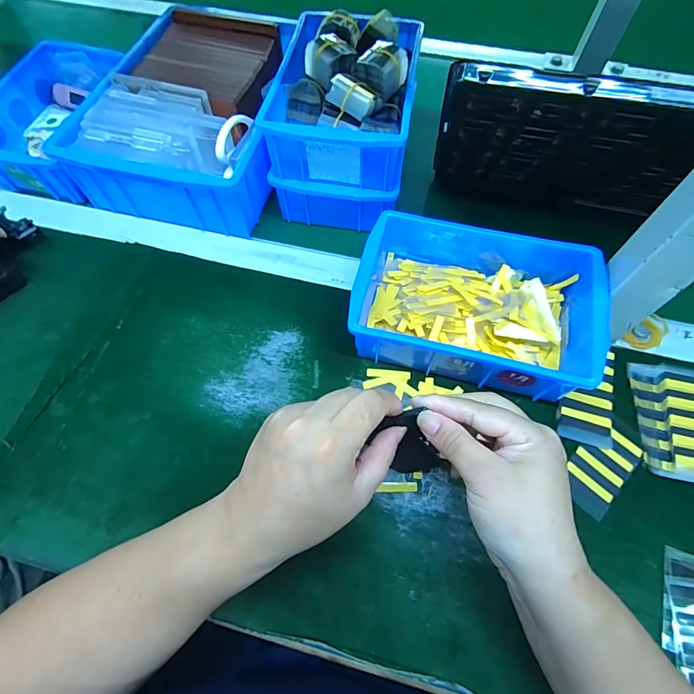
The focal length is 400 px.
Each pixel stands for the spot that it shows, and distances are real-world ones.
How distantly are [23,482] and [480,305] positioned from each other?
41.8 centimetres

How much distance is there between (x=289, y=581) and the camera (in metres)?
0.297

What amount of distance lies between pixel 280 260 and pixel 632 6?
556mm

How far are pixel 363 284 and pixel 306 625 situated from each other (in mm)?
260

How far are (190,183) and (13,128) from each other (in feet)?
1.007

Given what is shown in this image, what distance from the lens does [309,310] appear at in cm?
40.5

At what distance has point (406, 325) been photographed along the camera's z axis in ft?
1.199

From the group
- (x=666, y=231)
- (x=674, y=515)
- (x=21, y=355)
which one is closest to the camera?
(x=666, y=231)

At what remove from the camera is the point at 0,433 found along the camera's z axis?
34.2 cm

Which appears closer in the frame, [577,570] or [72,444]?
[577,570]

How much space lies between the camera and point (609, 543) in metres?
0.308

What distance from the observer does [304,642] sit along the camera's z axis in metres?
0.279

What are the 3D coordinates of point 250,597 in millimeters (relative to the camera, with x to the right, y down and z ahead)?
(-70, 181, 291)

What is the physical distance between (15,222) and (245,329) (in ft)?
0.888

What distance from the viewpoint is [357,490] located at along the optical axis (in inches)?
9.05

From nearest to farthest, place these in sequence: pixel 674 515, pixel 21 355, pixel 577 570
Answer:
pixel 577 570 → pixel 674 515 → pixel 21 355

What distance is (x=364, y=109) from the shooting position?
1.189 ft

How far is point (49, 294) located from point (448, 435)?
1.374 ft

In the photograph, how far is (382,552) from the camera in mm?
302

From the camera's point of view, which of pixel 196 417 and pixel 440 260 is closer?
pixel 196 417

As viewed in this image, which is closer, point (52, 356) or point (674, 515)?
point (674, 515)

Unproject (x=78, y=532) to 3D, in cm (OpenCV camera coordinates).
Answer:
(-20.7, 14.3, 31.1)

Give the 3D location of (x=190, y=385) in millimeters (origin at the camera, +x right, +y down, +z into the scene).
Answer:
(-142, 35, 363)
